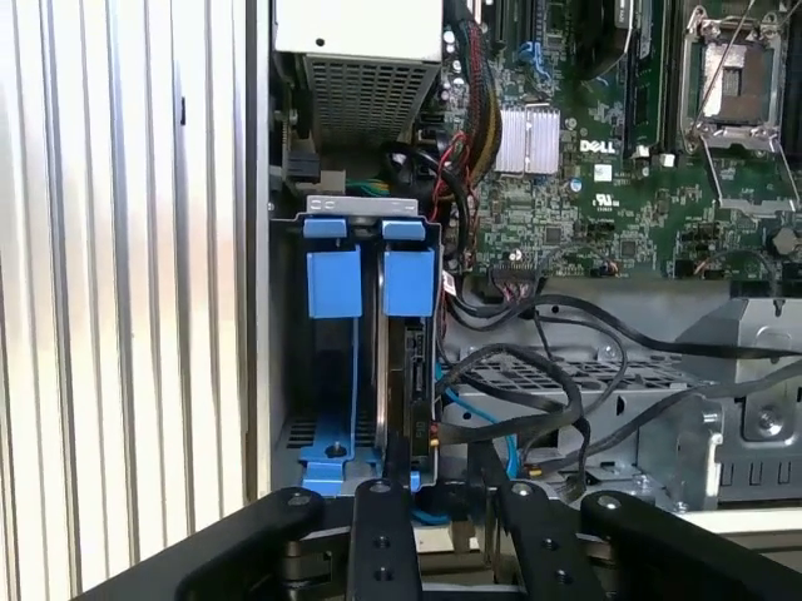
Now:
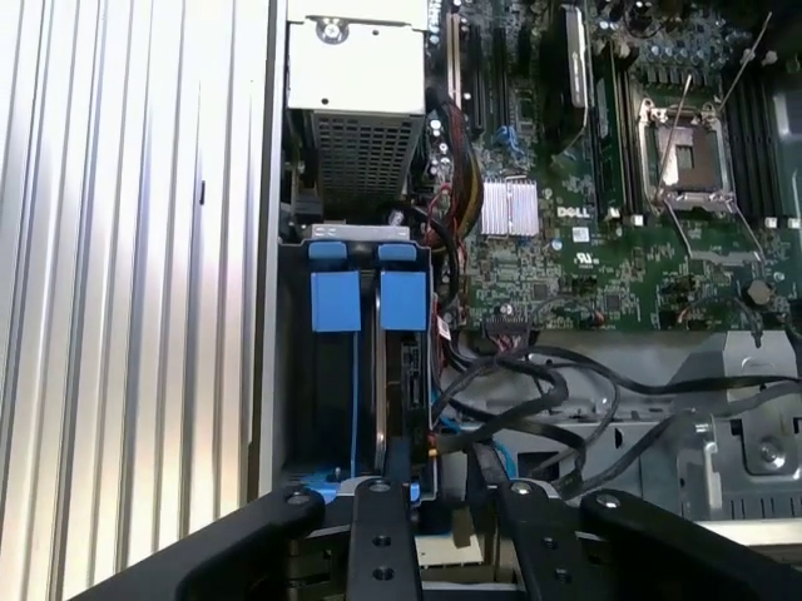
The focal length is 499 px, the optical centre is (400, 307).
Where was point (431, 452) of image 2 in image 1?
[433, 442]
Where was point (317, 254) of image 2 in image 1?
[313, 233]
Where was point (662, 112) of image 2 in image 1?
[715, 24]
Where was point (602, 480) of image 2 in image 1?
[598, 449]
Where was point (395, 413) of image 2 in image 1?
[396, 402]
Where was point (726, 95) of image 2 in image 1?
[795, 4]
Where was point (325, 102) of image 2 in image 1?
[320, 42]
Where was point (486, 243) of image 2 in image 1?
[499, 182]
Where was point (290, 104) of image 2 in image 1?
[277, 45]
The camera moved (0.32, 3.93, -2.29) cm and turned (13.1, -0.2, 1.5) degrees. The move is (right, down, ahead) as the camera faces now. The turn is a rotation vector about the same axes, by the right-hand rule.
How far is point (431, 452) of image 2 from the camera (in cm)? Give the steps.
Same point in image 1: (433, 442)
Lens distortion: small
Without the rotation = (433, 442) rotated by (-13.1, 0.2, -1.5) degrees = (443, 574)
Parallax in y = 574 - 452 = 122 px
Pixels from centre = 574 - 307 = 267 px
Depth = (focal length * move down - pixels from centre * move ahead) / parallax = (499 * 3.93 - 267 * (-2.29)) / 122 = (1961.07 - (-611.43)) / 122 = 2572.5 / 122 = 21.1 cm
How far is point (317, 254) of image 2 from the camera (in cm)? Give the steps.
Same point in image 1: (313, 233)
Lens distortion: small
Without the rotation = (313, 233) rotated by (-13.1, 0.2, -1.5) degrees = (315, 350)
Parallax in y = 350 - 254 = 96 px
Pixels from centre = 350 - 307 = 43 px
Depth = (focal length * move down - pixels from centre * move ahead) / parallax = (499 * 3.93 - 43 * (-2.29)) / 96 = (1961.07 - (-98.47)) / 96 = 2059.54 / 96 = 21.5 cm
